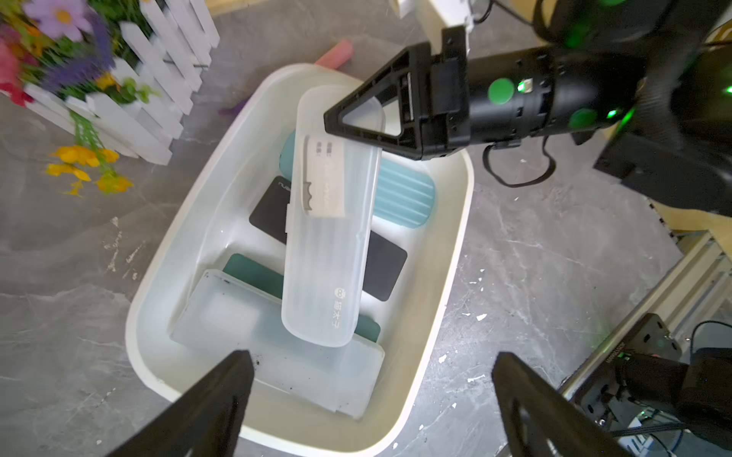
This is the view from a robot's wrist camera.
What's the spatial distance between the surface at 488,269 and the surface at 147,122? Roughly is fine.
They're about 0.47 m apart.
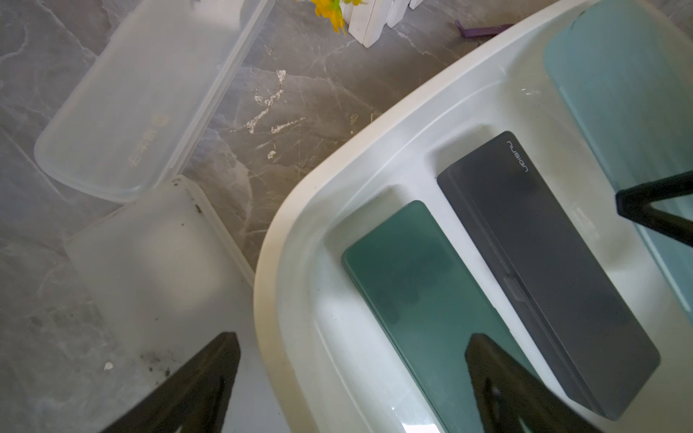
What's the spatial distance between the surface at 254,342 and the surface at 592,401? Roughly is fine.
They're about 0.23 m apart.
